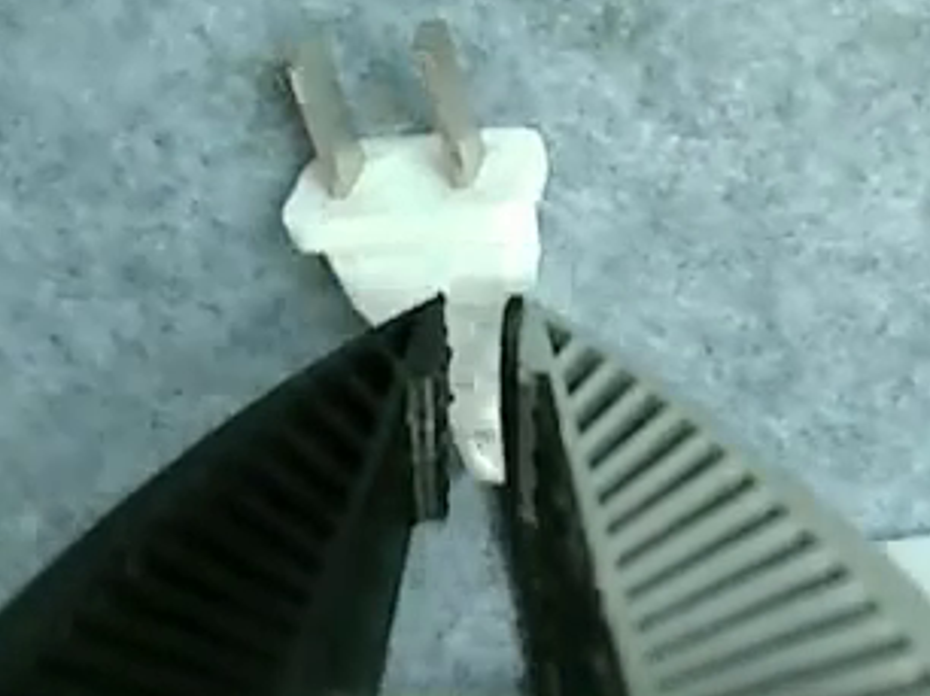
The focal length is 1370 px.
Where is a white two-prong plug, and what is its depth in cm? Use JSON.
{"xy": [423, 214], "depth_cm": 13.4}
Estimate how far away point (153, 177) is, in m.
0.14
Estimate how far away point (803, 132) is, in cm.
14.1
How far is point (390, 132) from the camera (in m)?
0.14
